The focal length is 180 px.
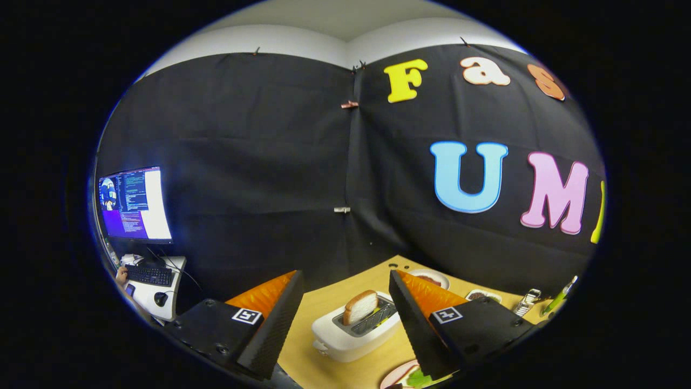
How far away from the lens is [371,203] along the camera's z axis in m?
1.032

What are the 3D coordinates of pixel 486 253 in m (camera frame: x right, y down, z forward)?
(0.550, 0.243, 0.532)

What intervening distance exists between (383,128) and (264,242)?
3.071 feet

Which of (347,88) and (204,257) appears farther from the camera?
(347,88)

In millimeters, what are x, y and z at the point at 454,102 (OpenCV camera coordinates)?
(461, -503, 561)

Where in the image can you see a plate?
[397, 374]

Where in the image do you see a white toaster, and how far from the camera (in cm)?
[351,332], 24.4 cm

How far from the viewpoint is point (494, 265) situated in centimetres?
49.3

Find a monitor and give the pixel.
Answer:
(135, 204)

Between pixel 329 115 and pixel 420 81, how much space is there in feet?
1.922

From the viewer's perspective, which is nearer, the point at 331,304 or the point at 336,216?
the point at 331,304

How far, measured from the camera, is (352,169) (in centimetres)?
105.6

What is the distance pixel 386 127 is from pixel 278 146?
586 millimetres

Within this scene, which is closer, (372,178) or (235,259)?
(235,259)

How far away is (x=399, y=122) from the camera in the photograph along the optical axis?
81.9cm

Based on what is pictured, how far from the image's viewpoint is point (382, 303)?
13.06 inches

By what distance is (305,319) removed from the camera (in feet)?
1.346

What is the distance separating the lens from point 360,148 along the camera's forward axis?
1041 millimetres

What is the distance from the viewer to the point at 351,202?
1.072m

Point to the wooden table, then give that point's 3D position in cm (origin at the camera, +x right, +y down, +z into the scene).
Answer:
(334,296), at (-5.5, 38.5, 53.8)

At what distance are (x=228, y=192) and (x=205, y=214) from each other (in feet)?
0.519
